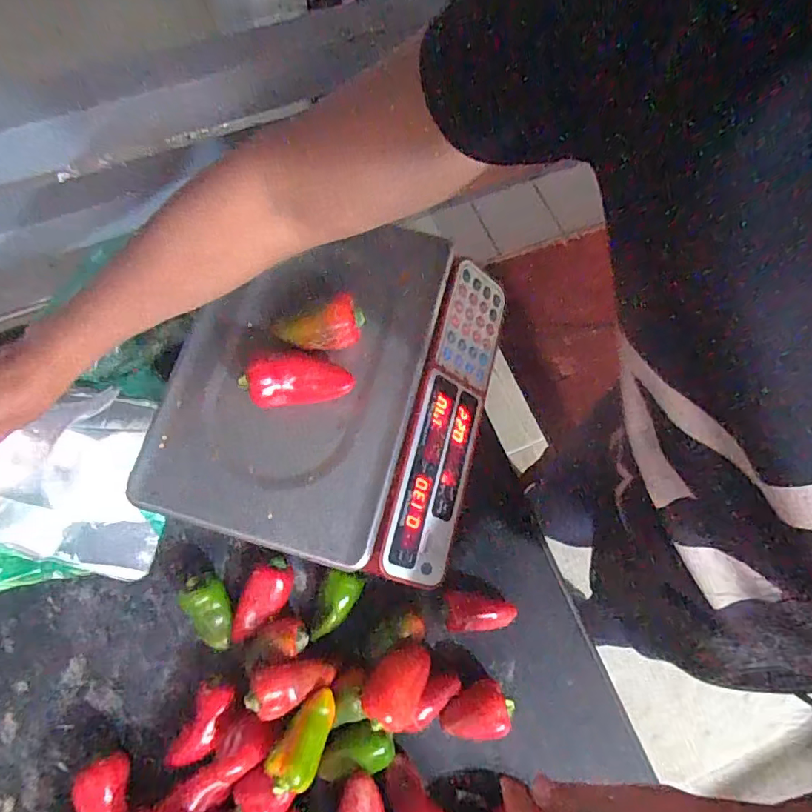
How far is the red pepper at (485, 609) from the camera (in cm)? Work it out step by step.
Endpoints: (445, 612), (517, 609)
Physical span ≈ 7.4 cm
Span in pixels = √((517 − 445)² + (612 − 609)²) = 72 px
Focal length ≈ 500 px
Depth = focal length × physical span ÷ span in pixels = 500 × 7.4 ÷ 72 = 51.4 cm
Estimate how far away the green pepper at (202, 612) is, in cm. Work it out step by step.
Endpoints: (190, 577), (226, 649)
Physical span ≈ 8.0 cm
Span in pixels = √((226 − 190)² + (649 − 577)²) = 80 px
Depth = focal length × physical span ÷ span in pixels = 500 × 8.0 ÷ 80 = 50.0 cm
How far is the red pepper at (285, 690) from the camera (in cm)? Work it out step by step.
Endpoints: (250, 711), (320, 659)
Physical span ≈ 8.0 cm
Span in pixels = √((320 − 250)² + (711 − 659)²) = 87 px
Depth = focal length × physical span ÷ span in pixels = 500 × 8.0 ÷ 87 = 46.0 cm
